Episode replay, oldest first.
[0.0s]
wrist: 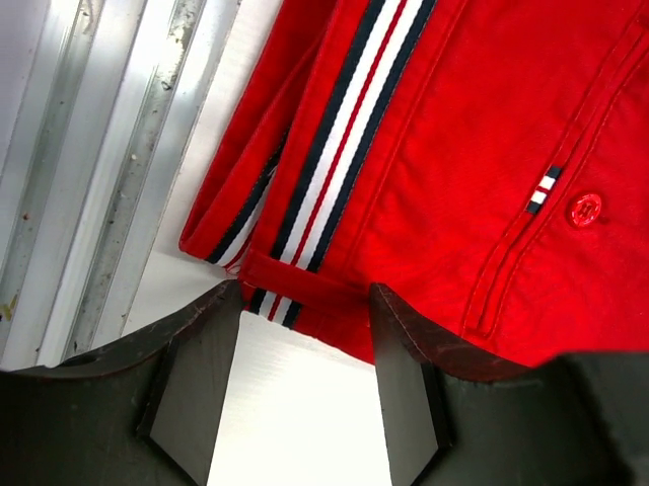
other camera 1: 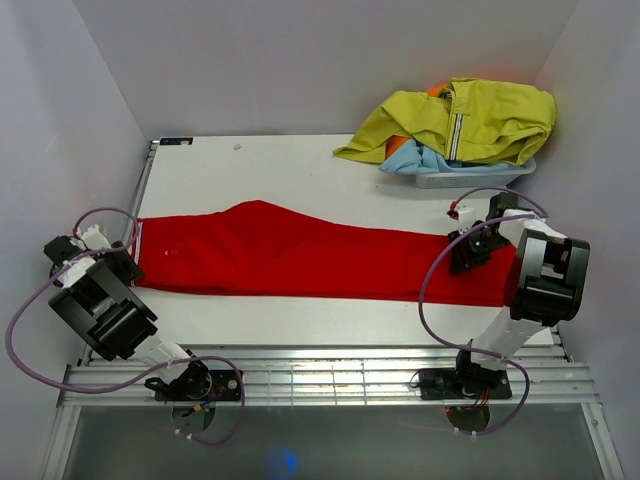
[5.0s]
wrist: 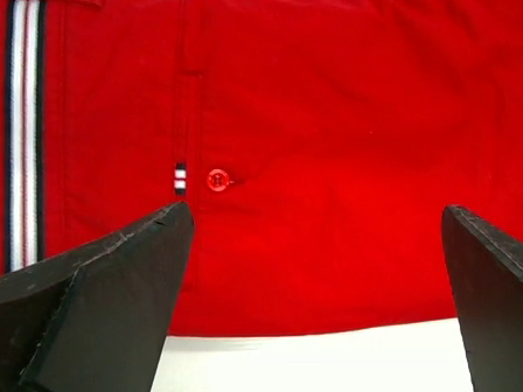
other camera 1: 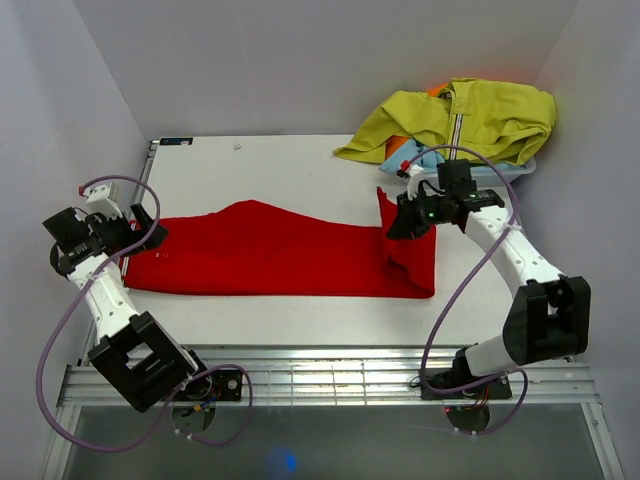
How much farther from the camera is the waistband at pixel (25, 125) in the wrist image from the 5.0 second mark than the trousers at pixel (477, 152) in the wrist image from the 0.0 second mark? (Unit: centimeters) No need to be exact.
11cm.
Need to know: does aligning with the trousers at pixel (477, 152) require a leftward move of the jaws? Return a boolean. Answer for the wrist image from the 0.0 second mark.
False
